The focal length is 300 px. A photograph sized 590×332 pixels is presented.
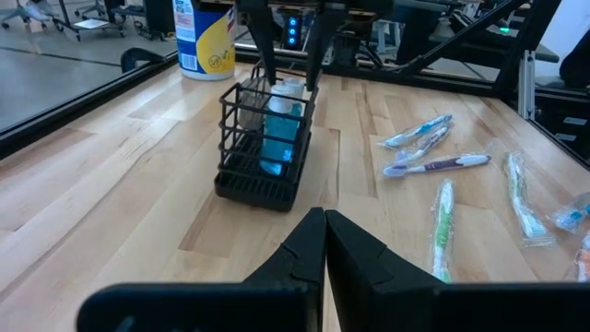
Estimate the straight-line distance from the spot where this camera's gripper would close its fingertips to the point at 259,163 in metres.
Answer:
0.23

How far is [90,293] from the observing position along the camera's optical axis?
227 millimetres

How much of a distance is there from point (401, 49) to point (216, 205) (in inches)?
39.21

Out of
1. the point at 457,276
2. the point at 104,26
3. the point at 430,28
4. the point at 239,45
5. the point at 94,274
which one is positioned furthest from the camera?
the point at 104,26

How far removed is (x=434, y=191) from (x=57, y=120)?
20.16 inches

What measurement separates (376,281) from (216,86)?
59.4 centimetres

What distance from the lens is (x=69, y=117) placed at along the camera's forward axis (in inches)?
16.58

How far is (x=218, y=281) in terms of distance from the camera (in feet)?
0.80

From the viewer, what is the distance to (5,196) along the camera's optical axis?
29.5cm

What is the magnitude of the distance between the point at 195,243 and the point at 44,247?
0.415 feet

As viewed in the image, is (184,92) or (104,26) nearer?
(184,92)

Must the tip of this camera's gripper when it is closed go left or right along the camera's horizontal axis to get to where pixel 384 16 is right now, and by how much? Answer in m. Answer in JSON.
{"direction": "right", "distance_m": 0.076}

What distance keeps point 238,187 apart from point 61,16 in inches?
180.51

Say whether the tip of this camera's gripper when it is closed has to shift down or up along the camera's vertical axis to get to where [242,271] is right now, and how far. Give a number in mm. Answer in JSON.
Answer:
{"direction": "down", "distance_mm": 69}

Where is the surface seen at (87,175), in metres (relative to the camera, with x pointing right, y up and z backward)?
(-0.237, -0.007, -0.333)

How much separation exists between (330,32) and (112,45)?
4.15 metres

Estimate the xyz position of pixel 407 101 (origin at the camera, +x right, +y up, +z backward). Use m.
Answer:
(0.235, 0.144, -0.635)

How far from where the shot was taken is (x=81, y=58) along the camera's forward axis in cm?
307.6

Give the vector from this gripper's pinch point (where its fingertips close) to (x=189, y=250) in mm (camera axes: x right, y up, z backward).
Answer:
(-108, -54, -159)

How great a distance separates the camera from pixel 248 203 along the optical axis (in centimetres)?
31.6

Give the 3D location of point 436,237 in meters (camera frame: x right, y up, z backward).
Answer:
(0.145, -0.071, -0.310)

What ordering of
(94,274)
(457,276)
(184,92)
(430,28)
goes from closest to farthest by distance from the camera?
(94,274), (457,276), (184,92), (430,28)

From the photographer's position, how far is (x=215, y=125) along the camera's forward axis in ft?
1.50

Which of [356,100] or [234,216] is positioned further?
[356,100]

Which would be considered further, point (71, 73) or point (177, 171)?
point (71, 73)

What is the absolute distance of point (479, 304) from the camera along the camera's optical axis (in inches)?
1.39

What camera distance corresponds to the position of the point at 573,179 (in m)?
0.43
